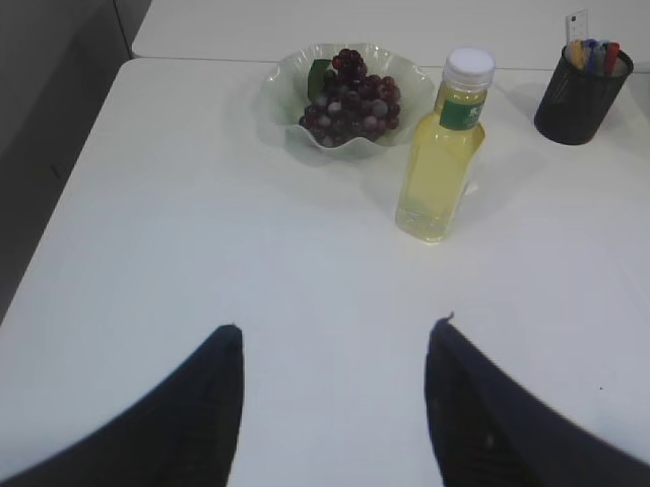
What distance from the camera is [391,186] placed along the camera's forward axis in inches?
23.39

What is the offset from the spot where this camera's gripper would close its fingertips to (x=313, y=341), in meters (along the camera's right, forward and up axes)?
(-0.013, 0.341, -0.074)

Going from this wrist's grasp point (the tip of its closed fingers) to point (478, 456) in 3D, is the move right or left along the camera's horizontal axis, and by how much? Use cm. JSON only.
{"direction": "right", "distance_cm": 2.4}

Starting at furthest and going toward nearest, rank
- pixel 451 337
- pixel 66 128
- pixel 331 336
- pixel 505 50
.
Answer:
pixel 66 128 → pixel 505 50 → pixel 331 336 → pixel 451 337

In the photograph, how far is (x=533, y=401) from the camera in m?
0.085

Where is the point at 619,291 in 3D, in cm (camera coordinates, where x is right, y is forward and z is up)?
(29.5, 50.6, -6.5)

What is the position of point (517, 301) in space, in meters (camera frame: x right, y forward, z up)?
(0.190, 0.495, -0.074)

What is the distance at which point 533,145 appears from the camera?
64.8cm

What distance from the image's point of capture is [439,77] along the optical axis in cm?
74.1

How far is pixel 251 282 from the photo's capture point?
1.647ft

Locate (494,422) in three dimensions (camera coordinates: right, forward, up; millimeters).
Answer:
(26, 78, -30)

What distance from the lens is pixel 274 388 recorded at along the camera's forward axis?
43.2 cm

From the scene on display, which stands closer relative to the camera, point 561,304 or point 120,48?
point 561,304

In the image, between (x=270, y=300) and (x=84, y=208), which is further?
(x=84, y=208)

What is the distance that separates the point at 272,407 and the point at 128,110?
0.454 metres

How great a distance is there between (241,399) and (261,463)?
0.313m

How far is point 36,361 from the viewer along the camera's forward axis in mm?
442

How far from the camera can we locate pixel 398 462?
397 millimetres

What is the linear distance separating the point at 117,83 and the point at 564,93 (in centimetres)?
59.3

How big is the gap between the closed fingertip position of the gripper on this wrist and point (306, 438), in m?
0.318

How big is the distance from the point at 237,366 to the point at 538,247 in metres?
0.496

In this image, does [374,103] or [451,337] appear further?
[374,103]

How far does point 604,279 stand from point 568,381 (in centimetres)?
13.1

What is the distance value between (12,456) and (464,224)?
469 mm

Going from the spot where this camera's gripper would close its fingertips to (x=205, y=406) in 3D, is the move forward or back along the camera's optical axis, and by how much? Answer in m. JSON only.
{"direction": "back", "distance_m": 0.031}

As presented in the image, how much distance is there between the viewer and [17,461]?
0.388 meters

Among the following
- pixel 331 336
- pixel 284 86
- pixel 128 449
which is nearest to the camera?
pixel 128 449
